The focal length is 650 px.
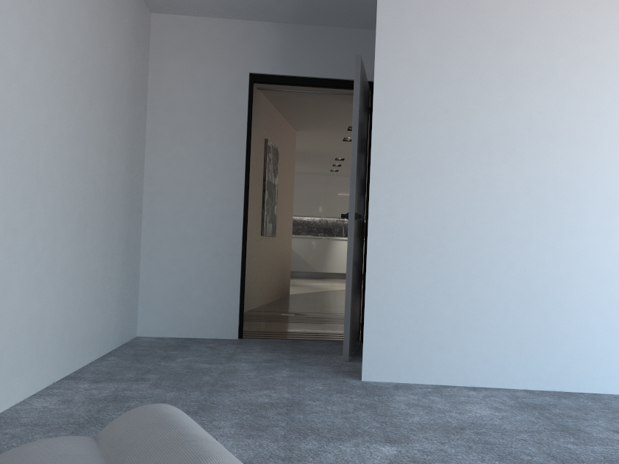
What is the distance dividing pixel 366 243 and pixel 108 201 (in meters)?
1.99

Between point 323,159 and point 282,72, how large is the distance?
7781 millimetres

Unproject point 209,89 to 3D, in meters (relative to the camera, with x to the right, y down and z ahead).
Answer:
(-0.77, -1.11, 5.15)

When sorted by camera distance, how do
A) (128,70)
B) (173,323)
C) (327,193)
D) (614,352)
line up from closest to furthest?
(614,352) → (128,70) → (173,323) → (327,193)

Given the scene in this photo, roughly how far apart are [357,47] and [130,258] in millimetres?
2392

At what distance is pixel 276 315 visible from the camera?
6.90 m

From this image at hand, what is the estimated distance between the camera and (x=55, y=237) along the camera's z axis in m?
3.35

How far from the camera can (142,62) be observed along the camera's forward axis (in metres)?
4.96

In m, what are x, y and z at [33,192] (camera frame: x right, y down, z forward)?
(-1.25, -0.18, 3.06)

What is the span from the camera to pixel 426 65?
3.64 metres

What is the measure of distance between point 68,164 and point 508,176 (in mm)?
2362

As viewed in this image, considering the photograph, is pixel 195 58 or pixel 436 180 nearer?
pixel 436 180

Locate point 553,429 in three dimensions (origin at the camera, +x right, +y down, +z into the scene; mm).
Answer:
(1053, 854, 2700)

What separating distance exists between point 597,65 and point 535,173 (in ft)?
2.27

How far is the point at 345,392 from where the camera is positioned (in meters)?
3.33

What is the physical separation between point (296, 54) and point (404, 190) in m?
2.02

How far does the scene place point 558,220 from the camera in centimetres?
351

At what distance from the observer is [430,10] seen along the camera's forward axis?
3.64m

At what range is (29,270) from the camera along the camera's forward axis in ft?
10.0

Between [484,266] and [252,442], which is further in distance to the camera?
[484,266]

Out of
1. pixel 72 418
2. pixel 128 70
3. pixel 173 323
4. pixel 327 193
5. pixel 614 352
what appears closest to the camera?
pixel 72 418

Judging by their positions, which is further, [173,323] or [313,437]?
[173,323]

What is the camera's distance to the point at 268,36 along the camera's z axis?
5165 millimetres
